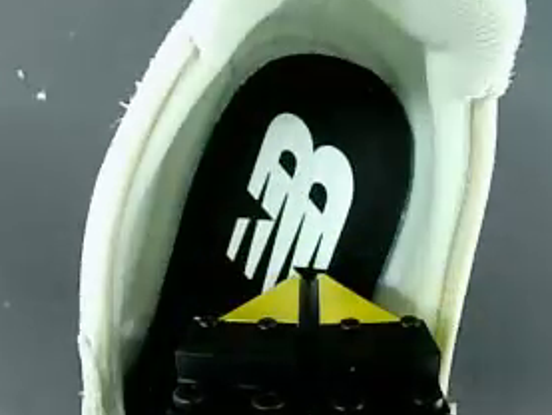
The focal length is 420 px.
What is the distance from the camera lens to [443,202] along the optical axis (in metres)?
0.080

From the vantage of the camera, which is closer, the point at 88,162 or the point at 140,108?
the point at 140,108

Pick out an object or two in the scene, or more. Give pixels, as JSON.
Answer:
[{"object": "black insole", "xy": [293, 192]}]

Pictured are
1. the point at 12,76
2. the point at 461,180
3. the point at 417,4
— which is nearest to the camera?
the point at 417,4

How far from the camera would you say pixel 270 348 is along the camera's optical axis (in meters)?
0.077

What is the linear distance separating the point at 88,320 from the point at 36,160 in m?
0.101

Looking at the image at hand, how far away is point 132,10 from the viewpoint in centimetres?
14.6

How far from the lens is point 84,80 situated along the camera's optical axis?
5.84 inches

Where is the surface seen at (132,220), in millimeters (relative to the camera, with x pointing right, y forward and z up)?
(-28, 81, -3)

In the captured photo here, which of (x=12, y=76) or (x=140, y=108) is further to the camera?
(x=12, y=76)

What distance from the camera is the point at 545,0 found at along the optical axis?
6.03 inches

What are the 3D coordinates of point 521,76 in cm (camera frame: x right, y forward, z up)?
(10.8, 15.7, 5.4)

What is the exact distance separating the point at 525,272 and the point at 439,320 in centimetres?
11.1

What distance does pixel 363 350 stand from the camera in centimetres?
7.9

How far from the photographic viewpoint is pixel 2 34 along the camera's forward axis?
0.144m

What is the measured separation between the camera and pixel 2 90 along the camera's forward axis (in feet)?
0.482

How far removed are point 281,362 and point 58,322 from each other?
0.128 m

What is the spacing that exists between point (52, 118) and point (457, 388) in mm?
210
